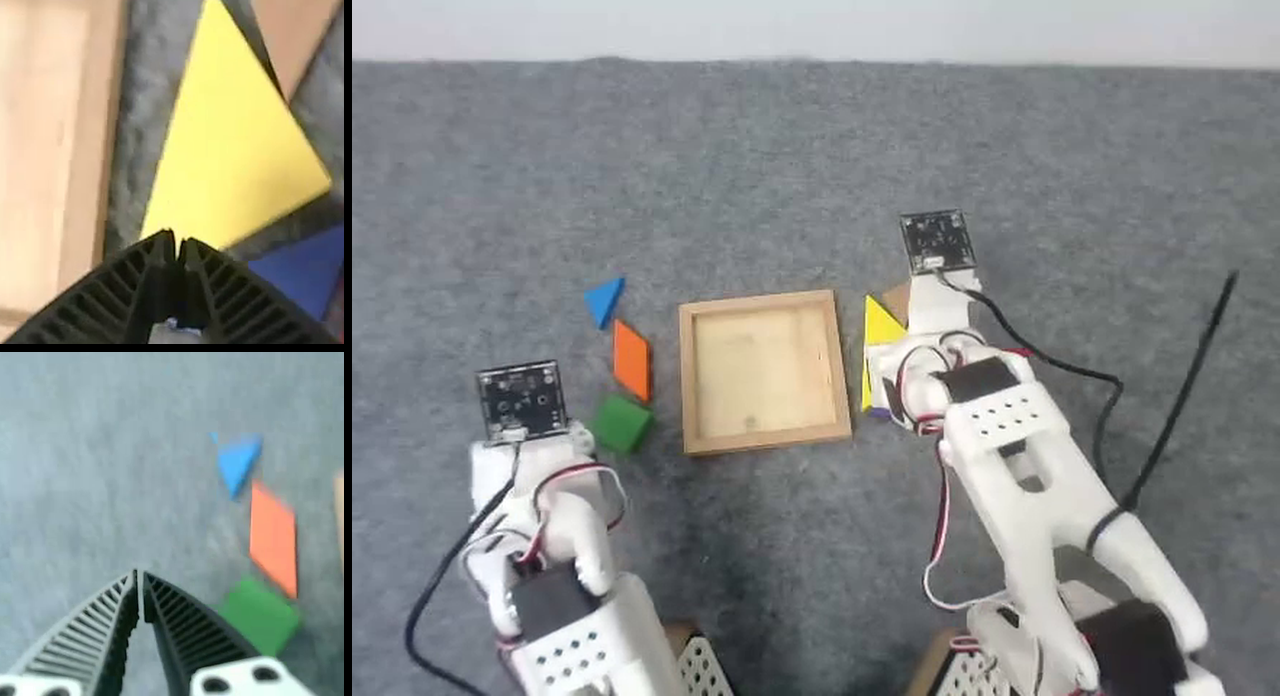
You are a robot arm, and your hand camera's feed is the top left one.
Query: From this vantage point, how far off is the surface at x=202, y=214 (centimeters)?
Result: 16.5 centimeters
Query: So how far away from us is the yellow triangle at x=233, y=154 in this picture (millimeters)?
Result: 165 millimeters
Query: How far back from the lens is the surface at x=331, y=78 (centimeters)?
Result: 16.8 centimeters
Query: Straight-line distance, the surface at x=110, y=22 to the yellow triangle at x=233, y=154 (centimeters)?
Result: 5.5 centimeters
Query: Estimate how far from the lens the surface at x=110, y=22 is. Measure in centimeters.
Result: 17.2 centimeters
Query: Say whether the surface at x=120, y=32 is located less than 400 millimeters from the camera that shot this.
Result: yep
